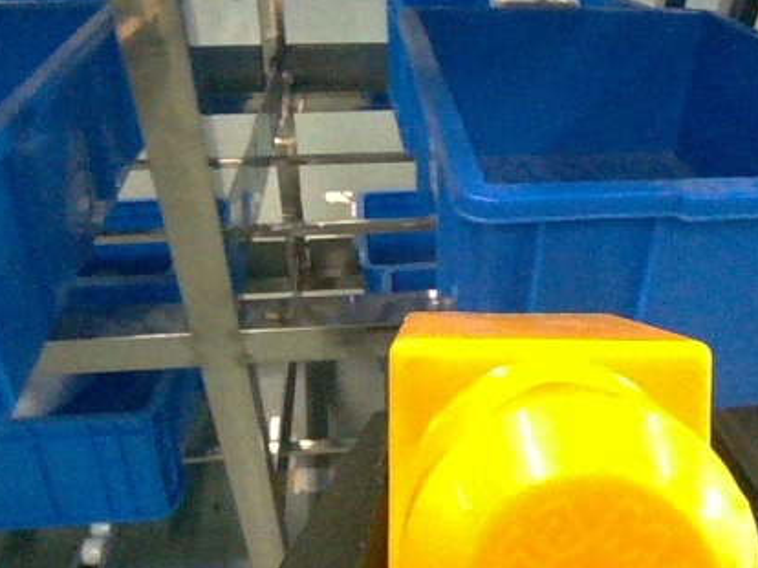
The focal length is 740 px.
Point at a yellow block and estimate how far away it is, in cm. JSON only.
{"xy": [577, 554], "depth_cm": 6.1}
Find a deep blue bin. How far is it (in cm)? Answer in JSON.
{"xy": [101, 460], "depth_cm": 83.9}
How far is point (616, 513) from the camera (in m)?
0.061
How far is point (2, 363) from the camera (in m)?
0.460
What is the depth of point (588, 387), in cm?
6.8
